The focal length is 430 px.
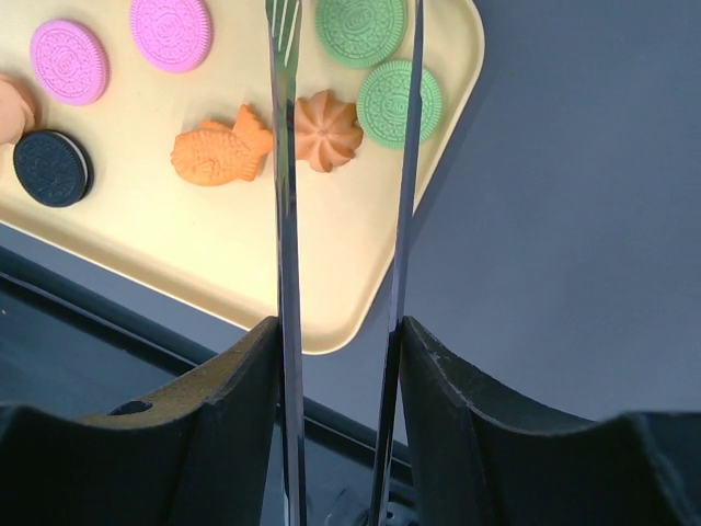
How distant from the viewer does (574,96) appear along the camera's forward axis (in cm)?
21.6

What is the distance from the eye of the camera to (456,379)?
3.53 inches

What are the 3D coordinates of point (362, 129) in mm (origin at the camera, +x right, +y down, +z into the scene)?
(6, -75, 233)

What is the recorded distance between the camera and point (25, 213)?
28.4 centimetres

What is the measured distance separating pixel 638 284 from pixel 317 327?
0.19m

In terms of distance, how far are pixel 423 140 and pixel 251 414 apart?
0.576 feet

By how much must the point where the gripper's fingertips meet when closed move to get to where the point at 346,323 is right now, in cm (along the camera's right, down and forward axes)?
(0.1, 1.7, 13.0)

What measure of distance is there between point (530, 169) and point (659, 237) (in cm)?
8.2

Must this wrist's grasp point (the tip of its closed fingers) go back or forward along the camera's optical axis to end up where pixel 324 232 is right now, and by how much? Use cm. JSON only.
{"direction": "forward", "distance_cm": 11.1}

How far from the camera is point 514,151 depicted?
0.23m

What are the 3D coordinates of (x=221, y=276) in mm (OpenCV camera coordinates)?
(-85, 6, 282)

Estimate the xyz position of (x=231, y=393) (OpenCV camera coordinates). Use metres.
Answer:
(-0.023, 0.024, 0.081)

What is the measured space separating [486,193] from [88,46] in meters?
0.23

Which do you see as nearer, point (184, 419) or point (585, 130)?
point (184, 419)

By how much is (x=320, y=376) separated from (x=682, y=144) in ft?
0.82

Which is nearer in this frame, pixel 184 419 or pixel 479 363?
pixel 184 419

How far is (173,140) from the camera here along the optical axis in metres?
0.25

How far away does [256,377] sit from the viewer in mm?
99

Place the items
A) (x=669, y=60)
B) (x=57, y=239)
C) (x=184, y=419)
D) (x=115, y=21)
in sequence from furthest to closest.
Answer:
1. (x=57, y=239)
2. (x=115, y=21)
3. (x=669, y=60)
4. (x=184, y=419)

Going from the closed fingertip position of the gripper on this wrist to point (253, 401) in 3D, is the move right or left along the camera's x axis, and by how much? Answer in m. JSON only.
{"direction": "left", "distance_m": 0.018}

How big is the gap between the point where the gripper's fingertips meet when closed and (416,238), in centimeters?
11.9

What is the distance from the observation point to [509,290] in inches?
10.14

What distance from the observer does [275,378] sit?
0.12m

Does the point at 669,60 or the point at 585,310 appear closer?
the point at 669,60

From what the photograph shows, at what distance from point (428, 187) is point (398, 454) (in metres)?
0.20

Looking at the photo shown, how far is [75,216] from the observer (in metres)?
0.28

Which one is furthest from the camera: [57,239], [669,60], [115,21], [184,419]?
[57,239]
